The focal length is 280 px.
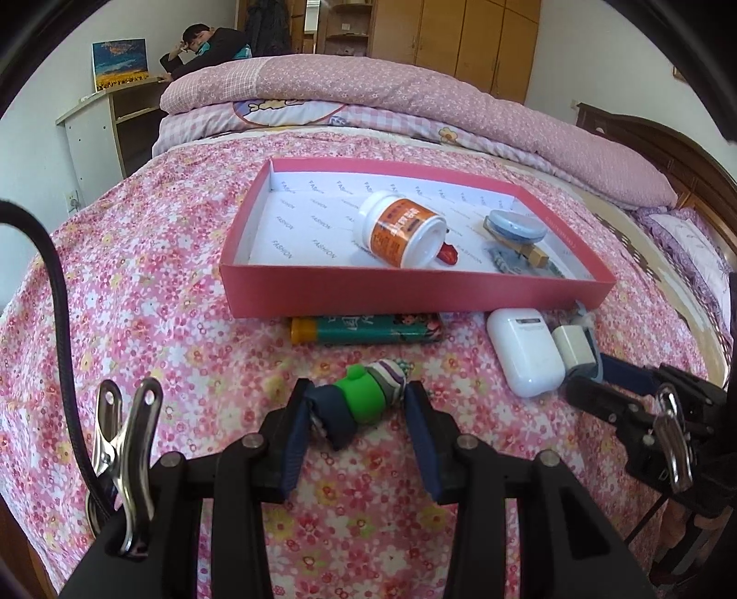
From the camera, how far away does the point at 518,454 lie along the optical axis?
110 millimetres

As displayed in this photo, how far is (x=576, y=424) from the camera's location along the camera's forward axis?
4.75 inches

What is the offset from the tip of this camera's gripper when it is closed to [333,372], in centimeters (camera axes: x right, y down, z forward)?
(-1.1, -0.8, 0.1)

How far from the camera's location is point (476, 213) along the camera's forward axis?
25.5 cm

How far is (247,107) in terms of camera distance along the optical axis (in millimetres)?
507

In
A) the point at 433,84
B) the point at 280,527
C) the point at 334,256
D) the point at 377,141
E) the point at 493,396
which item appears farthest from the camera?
the point at 433,84

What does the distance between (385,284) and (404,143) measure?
422 millimetres

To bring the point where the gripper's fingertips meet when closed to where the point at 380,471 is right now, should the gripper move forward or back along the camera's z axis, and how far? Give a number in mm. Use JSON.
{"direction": "back", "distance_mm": 26}

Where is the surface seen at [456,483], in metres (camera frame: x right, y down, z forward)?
(0.026, 0.044, 0.062)

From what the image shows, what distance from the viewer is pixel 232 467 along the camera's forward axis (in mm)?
61

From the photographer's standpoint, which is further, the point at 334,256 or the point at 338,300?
the point at 334,256

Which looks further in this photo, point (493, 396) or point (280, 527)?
point (493, 396)

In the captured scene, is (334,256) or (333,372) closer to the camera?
(333,372)

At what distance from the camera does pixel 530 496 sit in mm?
55

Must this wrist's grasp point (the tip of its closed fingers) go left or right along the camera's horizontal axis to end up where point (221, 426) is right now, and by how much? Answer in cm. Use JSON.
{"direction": "left", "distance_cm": 5.9}

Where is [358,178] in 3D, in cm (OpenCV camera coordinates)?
(0.1, -13.1, 24.9)

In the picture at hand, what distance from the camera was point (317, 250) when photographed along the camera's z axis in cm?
17.6

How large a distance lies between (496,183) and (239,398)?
1.040ft

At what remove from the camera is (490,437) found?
116mm

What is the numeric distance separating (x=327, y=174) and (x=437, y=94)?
533mm

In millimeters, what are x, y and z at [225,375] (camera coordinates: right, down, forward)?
(-63, 29, 122)

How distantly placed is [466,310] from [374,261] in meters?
0.064

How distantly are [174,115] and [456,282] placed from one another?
33.18 inches

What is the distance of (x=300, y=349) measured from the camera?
0.138 metres

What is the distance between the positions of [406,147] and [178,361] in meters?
0.462

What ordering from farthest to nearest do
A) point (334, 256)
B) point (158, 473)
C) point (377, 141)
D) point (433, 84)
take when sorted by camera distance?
point (433, 84) → point (377, 141) → point (334, 256) → point (158, 473)

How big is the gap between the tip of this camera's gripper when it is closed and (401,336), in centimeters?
3.5
